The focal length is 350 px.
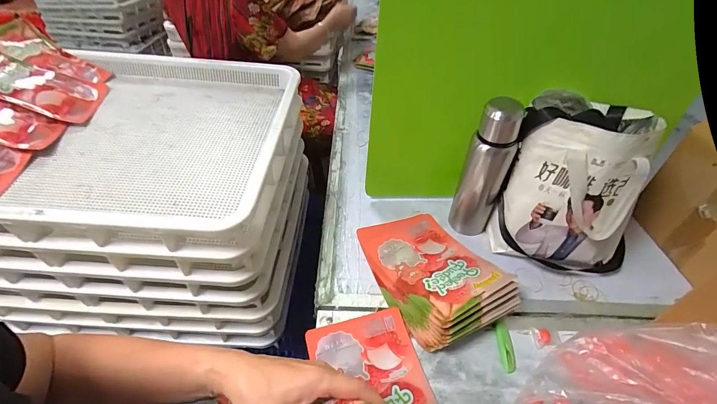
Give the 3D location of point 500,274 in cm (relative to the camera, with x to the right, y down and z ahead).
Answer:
(23.7, 12.0, 58.7)

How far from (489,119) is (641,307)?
43.3 cm

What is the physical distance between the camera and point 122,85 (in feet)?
2.52

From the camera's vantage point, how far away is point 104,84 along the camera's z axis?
0.75 metres

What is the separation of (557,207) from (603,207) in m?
0.07

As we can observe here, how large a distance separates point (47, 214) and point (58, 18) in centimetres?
177.0

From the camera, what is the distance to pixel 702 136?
0.64 m

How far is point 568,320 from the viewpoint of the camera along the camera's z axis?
60.2 centimetres

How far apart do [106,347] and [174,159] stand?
0.35 meters

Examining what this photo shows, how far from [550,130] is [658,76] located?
0.693ft

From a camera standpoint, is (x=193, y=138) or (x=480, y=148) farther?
(x=193, y=138)

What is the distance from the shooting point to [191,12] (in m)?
0.87

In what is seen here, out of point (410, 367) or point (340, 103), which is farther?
point (340, 103)

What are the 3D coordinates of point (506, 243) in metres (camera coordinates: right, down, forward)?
(0.282, 0.080, 0.673)

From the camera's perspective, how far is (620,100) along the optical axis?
2.030 feet

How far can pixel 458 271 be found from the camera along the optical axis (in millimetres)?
605

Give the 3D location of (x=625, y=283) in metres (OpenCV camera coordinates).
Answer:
(0.500, 0.152, 0.659)

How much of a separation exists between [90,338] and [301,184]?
22.95 inches

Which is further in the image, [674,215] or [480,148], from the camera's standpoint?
[674,215]

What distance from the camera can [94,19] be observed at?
1620mm

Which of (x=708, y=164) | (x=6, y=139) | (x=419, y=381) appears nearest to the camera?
(x=419, y=381)

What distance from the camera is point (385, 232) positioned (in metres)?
0.70

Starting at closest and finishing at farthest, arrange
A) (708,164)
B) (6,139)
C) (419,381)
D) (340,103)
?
1. (419,381)
2. (6,139)
3. (708,164)
4. (340,103)
